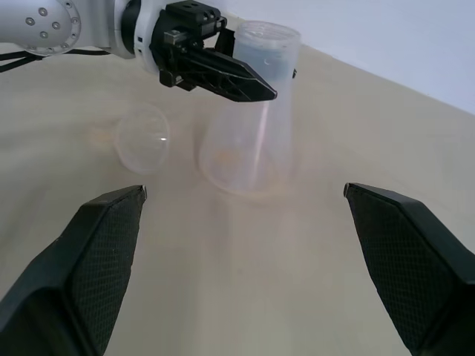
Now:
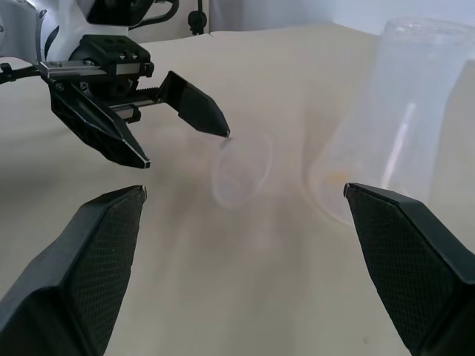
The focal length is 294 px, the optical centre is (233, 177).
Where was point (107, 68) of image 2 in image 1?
moved
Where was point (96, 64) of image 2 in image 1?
moved
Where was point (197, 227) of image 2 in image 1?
hidden
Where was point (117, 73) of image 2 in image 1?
moved
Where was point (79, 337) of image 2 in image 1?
on the gripper
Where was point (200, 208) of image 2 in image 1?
hidden
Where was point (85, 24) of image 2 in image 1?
out of view
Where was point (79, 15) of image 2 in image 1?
out of view
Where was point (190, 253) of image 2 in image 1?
hidden
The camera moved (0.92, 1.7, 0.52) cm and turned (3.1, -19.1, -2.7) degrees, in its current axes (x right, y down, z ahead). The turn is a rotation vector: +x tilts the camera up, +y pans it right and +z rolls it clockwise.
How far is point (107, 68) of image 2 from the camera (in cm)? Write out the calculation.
Same point in image 1: it moved, so can't triangulate
Depth by eye ≈ 18.1 cm
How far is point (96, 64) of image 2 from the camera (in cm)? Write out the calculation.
Same point in image 1: it moved, so can't triangulate
Depth by eye ≈ 18.3 cm
